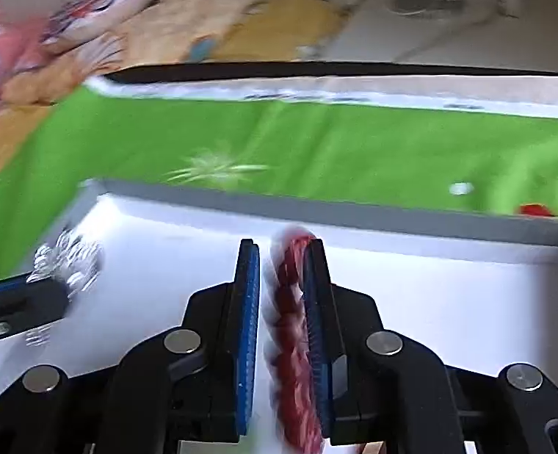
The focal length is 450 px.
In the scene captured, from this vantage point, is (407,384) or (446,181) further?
(446,181)

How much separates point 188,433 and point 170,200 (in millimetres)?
210

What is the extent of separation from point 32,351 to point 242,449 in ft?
0.47

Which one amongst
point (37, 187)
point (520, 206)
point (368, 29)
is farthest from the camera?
point (368, 29)

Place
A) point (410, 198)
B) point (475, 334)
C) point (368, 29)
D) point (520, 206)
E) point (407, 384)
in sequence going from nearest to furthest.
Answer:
point (407, 384), point (475, 334), point (520, 206), point (410, 198), point (368, 29)

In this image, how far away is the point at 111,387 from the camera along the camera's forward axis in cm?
6.7

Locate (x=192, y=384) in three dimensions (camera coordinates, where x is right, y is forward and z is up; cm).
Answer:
(-1.5, 7.5, -2.8)

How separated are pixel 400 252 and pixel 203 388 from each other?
167mm

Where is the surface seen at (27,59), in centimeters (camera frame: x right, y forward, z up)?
(-68.0, 101.8, 42.2)

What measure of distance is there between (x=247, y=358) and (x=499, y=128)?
26.2 cm

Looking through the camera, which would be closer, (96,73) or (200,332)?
(200,332)

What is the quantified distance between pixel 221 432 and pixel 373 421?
0.02 meters

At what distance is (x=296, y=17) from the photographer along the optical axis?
862 millimetres

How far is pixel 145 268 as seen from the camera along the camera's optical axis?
0.843 ft

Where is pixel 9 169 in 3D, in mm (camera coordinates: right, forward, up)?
(-258, 378, 45)

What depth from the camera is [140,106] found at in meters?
0.41

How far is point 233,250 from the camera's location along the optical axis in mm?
252

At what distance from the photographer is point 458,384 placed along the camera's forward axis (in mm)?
72

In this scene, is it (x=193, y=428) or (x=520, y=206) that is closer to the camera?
(x=193, y=428)

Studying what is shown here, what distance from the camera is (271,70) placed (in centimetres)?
40.1

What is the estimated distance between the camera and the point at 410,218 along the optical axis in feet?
0.69

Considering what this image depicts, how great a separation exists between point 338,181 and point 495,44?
53.5 centimetres

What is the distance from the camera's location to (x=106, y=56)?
78.4cm
